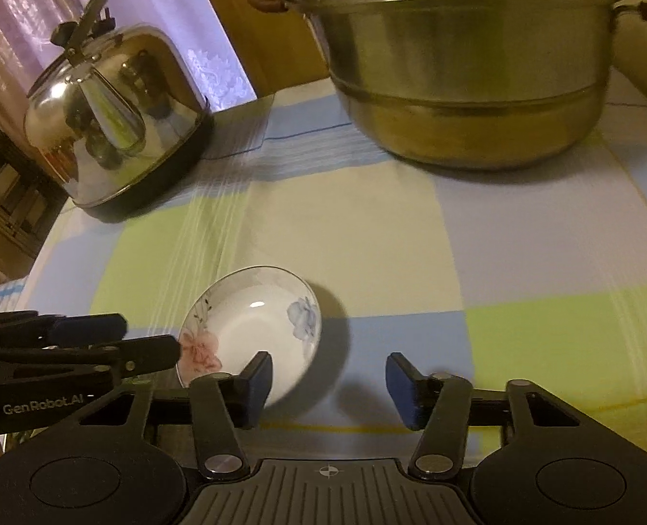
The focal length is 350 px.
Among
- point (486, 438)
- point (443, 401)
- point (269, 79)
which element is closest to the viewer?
point (443, 401)

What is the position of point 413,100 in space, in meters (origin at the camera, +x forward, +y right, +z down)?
(0.220, 0.060, -0.110)

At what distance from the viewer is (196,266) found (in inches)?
11.80

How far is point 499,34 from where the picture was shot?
0.516 ft

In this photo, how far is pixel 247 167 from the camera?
362 millimetres

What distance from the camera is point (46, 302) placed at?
352 millimetres

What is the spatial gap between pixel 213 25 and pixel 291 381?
1.346 m

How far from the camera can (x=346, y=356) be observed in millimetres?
209

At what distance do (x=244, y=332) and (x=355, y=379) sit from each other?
0.278 feet

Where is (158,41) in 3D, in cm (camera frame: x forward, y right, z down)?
(31.5, -18.5, -24.9)

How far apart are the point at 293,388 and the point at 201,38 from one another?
136.7 cm

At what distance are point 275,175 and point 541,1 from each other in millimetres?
271

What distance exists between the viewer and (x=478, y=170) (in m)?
0.260

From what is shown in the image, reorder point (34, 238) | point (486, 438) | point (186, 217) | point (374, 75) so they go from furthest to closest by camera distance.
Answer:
1. point (34, 238)
2. point (186, 217)
3. point (374, 75)
4. point (486, 438)

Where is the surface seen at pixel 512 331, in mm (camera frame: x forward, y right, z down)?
(183, 108, 39)

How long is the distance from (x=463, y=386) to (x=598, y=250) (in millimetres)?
183

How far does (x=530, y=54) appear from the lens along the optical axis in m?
0.162

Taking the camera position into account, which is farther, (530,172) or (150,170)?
(150,170)

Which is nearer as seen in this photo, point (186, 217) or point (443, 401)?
point (443, 401)

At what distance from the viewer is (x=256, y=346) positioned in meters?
0.228

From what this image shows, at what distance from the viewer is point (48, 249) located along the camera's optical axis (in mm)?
430

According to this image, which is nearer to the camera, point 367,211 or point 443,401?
point 443,401

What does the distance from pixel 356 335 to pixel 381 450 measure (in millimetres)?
72
